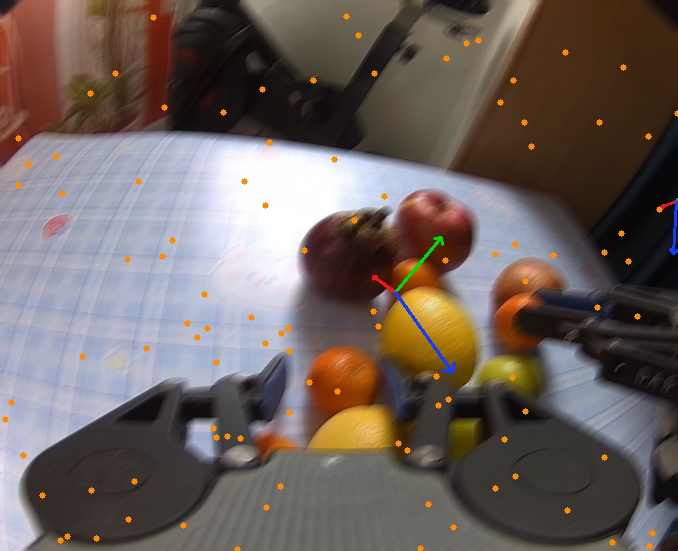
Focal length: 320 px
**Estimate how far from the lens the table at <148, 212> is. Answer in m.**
0.22 m

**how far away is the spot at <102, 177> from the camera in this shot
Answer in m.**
0.23 m

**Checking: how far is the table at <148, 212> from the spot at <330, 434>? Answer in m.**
0.22 m

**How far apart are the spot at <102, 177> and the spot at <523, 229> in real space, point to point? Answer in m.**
0.49 m

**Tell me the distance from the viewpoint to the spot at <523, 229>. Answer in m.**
0.36 m

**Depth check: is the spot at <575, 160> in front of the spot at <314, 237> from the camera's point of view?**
Nope

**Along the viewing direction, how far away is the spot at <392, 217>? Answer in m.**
0.29 m

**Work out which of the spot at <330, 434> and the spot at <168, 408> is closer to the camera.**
The spot at <168, 408>

